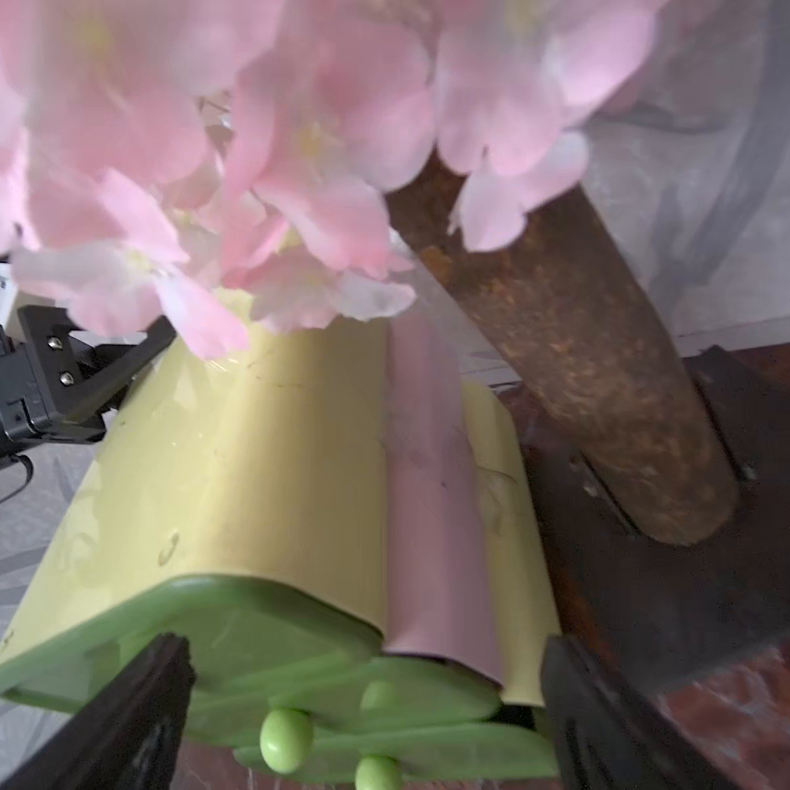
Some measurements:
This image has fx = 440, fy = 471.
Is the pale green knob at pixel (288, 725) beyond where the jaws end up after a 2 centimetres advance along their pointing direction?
Yep
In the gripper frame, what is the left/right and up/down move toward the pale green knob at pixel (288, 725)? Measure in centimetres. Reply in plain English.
The sideways and vertical offset from the gripper's axis to the pale green knob at pixel (288, 725) is 3.4 centimetres to the left and 12.0 centimetres down.
